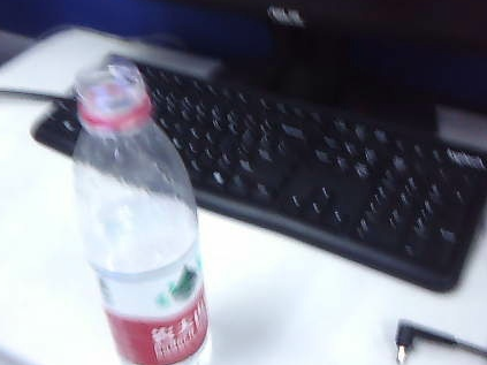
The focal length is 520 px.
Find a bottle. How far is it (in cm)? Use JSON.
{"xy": [134, 187], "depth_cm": 24.3}
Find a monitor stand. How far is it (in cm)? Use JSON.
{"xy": [310, 66], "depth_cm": 52.0}
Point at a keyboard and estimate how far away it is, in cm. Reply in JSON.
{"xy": [381, 195], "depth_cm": 44.2}
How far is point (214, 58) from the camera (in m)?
0.691
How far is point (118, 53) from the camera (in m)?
0.715
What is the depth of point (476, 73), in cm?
55.2
